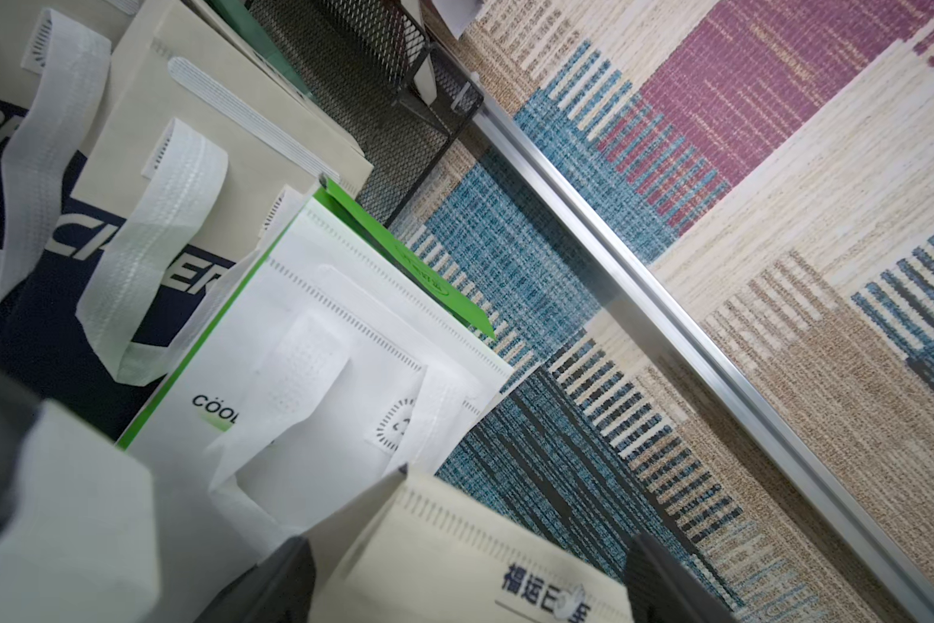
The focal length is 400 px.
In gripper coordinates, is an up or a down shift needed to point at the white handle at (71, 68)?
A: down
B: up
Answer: B: up
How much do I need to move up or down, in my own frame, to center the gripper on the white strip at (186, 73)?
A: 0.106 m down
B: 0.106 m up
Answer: B: 0.106 m up
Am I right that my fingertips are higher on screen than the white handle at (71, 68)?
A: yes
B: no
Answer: B: no
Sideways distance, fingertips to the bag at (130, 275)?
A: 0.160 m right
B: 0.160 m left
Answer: B: 0.160 m left
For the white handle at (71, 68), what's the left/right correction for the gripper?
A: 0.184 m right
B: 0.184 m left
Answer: B: 0.184 m left
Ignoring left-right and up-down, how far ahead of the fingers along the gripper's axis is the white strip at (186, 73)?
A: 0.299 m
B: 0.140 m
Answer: B: 0.140 m
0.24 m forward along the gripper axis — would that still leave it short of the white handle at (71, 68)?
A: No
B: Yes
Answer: A: No
